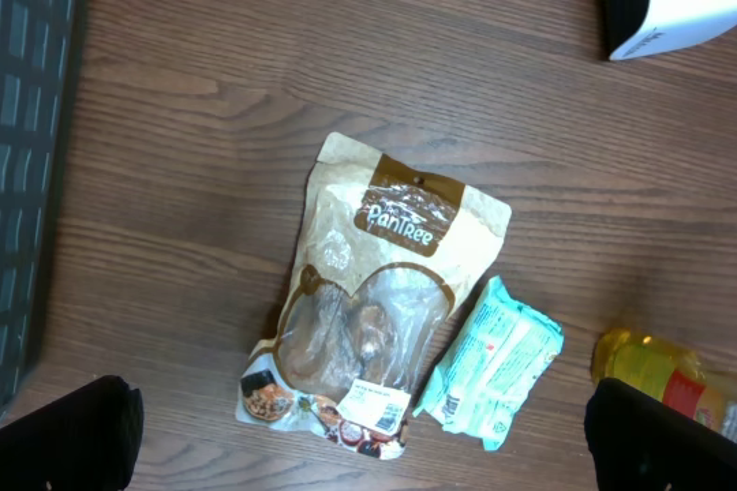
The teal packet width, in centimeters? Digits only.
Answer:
7.0
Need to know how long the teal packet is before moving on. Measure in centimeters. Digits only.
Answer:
11.6
